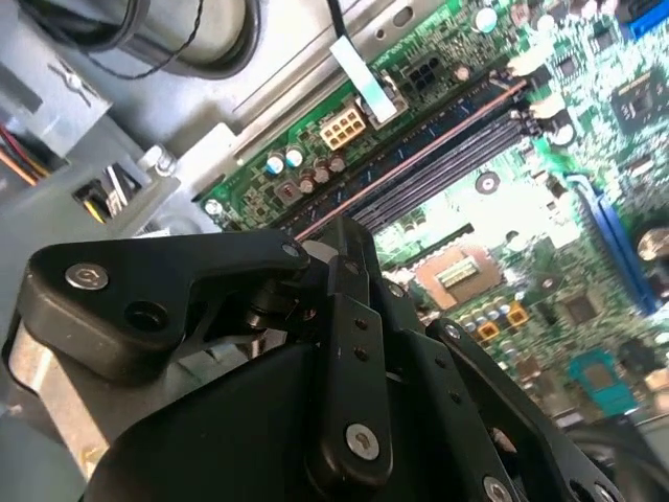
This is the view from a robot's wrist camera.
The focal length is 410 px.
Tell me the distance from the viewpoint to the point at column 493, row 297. It's about 24.1 centimetres away.
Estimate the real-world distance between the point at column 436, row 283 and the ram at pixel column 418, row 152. approx 9.4 centimetres
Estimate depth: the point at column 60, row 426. I'd estimate 6.5 centimetres.
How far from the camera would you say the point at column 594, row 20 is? The camera is 16.7 centimetres from the point at column 594, row 20.
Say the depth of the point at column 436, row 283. 23.4 centimetres from the camera.
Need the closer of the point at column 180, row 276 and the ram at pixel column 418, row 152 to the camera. The point at column 180, row 276 is nearer the lens.
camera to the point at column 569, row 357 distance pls Approximately 26.5 centimetres.
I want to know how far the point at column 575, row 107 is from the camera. The point at column 575, row 107 sits about 18.5 centimetres away.
